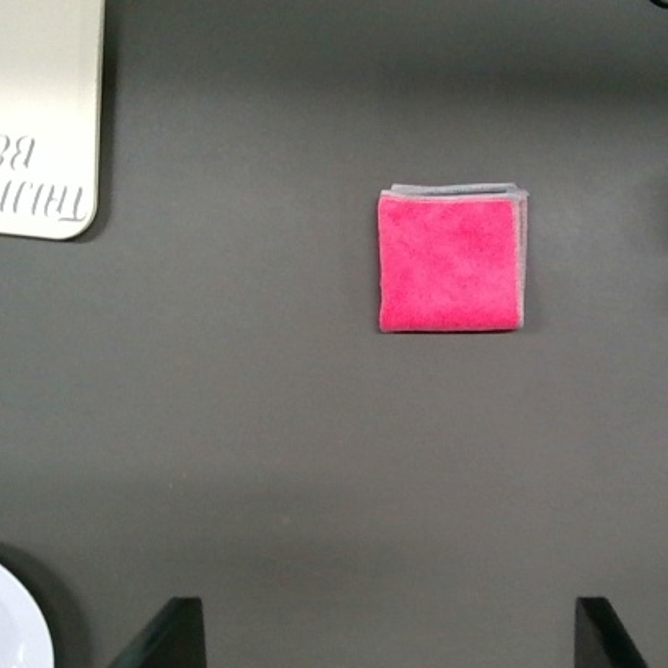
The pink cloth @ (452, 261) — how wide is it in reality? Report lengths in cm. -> 12.1 cm.
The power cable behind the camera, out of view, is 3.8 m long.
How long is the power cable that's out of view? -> The power cable is 3.8 m long.
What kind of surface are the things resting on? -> A plain dark grey surface
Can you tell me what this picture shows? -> A folded pink cloth with grey edging lies on a dark grey surface, with a pale object bearing upside-down lettering and a round white object partly visible at the left, and two dark gripper fingers at the bottom.
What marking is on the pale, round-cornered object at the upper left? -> It has grey lettering that appears upside down and is partly cut off by the edge of the photo.
